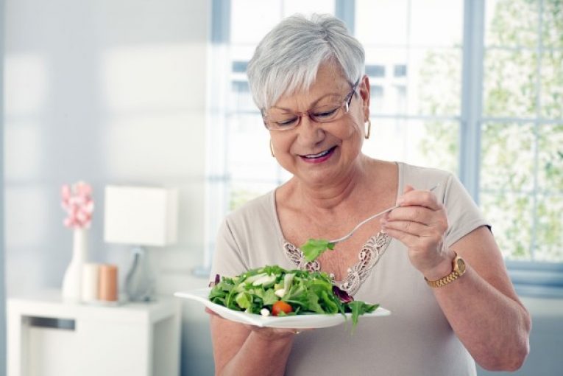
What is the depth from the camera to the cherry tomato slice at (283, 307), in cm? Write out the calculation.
Edge pixels: (271, 309), (292, 309)
True size parallel to the image plane ~ 3.9 cm
Size in the image = 292 - 271 = 21 px
Focal length ~ 850 px
Distance from the camera = focal length * true size / size in the image = 850 * 3.9 / 21 = 157.9 cm
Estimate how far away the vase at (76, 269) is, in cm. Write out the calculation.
Edge pixels: (82, 228), (70, 301)
True size parallel to the image plane ~ 37.9 cm
Size in the image = sqrt((82 - 70)**2 + (301 - 228)**2) = 74 px
Distance from the camera = focal length * true size / size in the image = 850 * 37.9 / 74 = 435.3 cm
